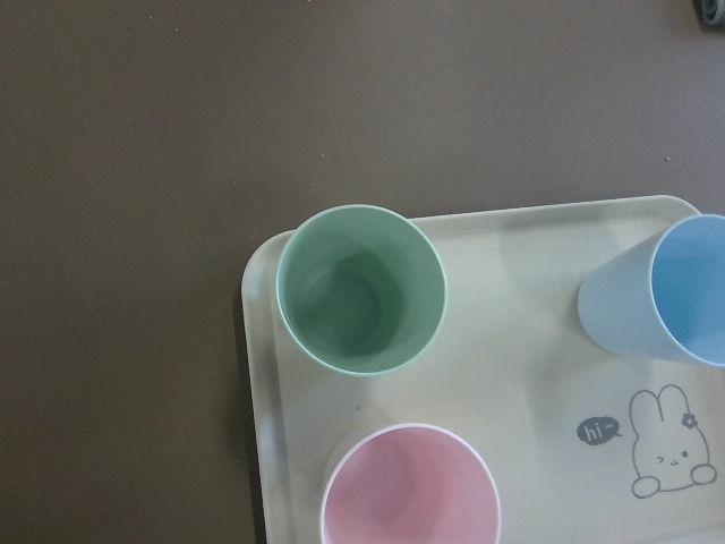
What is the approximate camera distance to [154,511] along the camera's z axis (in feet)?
0.916

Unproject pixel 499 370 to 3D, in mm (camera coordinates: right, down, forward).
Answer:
(83, 58, 321)

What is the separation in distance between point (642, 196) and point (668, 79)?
0.313 ft

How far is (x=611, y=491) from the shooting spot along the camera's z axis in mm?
319

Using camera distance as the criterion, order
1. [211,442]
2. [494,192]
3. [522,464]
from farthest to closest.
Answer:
[494,192]
[522,464]
[211,442]

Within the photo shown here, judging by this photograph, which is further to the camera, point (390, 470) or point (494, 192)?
point (494, 192)

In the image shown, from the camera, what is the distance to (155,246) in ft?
0.997

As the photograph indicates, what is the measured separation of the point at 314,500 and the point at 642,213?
0.278 m

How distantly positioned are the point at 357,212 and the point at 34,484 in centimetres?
22.0

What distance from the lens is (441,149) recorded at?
343 mm

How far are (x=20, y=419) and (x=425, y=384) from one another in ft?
0.724

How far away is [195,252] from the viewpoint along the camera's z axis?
307 mm

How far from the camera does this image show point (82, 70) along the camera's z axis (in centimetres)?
31.5

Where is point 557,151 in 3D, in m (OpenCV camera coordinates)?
(0.131, -0.084, 0.356)

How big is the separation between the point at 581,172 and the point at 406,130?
0.404ft

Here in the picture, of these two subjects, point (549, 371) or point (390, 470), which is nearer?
point (390, 470)

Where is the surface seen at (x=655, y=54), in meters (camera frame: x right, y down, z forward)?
(0.213, -0.161, 0.383)

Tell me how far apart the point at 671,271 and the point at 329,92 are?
0.236 meters

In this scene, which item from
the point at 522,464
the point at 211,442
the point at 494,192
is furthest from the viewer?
the point at 494,192

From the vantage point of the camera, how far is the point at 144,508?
27.9 centimetres

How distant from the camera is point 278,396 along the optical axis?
0.297 meters

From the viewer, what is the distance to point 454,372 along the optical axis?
0.317m
